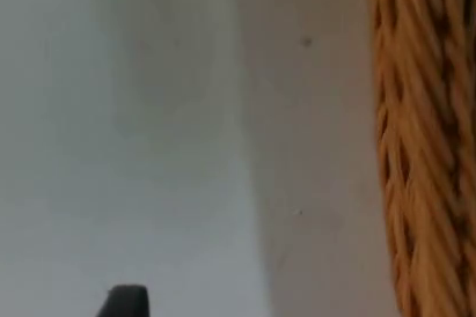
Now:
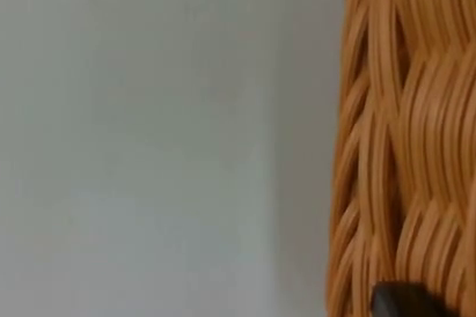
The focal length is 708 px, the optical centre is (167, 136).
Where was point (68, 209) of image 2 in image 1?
out of view
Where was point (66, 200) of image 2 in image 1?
out of view
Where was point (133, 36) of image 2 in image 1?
out of view
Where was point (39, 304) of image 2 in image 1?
out of view
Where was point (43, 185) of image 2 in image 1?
out of view
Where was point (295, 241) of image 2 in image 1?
out of view
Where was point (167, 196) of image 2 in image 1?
out of view
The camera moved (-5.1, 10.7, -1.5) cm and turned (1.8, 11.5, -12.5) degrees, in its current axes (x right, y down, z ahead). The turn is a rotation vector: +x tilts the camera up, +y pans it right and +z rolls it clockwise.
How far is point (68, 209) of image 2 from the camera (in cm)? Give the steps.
In image 1: out of view, so can't triangulate
Depth by eye: about 23.8 cm
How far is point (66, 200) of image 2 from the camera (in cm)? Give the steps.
In image 1: out of view, so can't triangulate
Depth by eye: about 23.7 cm
